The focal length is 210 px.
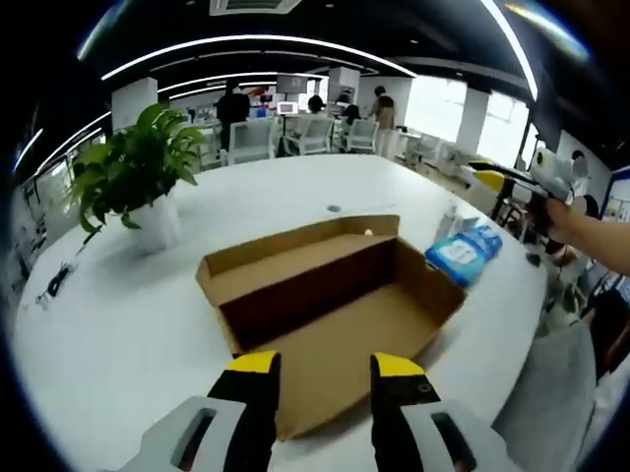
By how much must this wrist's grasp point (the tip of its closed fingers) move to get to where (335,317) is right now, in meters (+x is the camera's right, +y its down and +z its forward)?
(0.018, 0.039, 0.185)

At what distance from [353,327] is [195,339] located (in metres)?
0.242

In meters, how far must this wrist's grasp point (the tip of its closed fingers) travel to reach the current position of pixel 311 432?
0.165

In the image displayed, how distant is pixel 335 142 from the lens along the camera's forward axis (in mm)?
3421

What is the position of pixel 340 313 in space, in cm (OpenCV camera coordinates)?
(2.3, 8.5, 31.5)

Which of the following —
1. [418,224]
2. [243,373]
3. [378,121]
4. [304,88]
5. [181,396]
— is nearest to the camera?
[243,373]

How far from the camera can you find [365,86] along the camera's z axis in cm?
460.8

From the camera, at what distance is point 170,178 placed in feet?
1.100

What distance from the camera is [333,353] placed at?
0.263 metres

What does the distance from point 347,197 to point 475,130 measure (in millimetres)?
4765

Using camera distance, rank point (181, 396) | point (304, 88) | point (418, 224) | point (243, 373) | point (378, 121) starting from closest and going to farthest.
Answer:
1. point (243, 373)
2. point (181, 396)
3. point (418, 224)
4. point (304, 88)
5. point (378, 121)

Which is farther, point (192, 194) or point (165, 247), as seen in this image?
point (192, 194)

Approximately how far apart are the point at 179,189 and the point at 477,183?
2555 millimetres

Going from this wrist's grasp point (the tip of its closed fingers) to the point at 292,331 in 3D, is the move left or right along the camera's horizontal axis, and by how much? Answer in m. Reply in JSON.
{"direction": "left", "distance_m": 0.044}

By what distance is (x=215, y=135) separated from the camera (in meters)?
2.149

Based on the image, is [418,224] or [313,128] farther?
[313,128]

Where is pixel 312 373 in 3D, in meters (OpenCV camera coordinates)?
(-0.016, 0.147, 0.240)

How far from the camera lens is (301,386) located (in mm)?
224

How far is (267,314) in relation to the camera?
264 millimetres

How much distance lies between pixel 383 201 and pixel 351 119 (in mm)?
2852

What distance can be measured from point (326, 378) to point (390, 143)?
4.063 meters

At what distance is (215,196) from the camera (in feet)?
1.960

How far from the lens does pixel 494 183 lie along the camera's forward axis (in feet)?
0.707

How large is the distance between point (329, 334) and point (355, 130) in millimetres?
3283

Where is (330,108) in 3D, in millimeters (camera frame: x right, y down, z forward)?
(89, -2643, 2970)

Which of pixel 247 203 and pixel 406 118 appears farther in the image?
pixel 406 118

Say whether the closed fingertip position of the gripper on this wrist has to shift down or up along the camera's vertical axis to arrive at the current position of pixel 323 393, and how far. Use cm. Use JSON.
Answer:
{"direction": "down", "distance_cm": 11.6}
